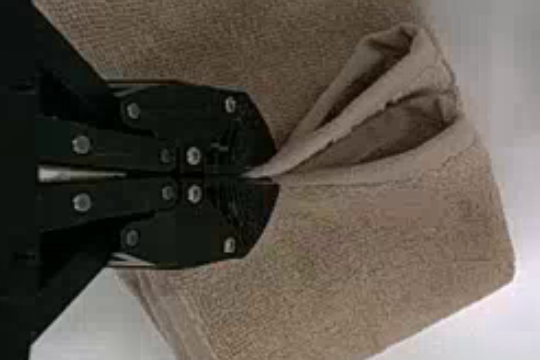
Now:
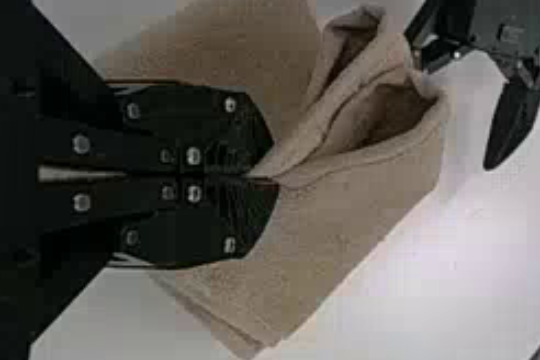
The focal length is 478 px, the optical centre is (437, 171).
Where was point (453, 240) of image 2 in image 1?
[537, 276]
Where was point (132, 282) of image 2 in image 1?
hidden
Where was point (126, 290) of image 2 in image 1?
hidden
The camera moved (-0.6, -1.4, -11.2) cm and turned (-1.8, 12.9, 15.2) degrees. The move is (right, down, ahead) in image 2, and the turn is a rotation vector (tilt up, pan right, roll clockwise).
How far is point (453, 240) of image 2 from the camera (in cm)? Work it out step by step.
Same point in image 1: (537, 276)
Lens distortion: small
Corrected for the turn = (537, 276) rotated by (1.8, -12.9, -15.2) degrees = (450, 243)
Shift in x = 450 − 453 = -3 px, too small to triangulate
Estimated depth ≈ 46.6 cm
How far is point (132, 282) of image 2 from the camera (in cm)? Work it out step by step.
Same point in image 1: hidden, so can't triangulate
Estimated depth ≈ 28.6 cm
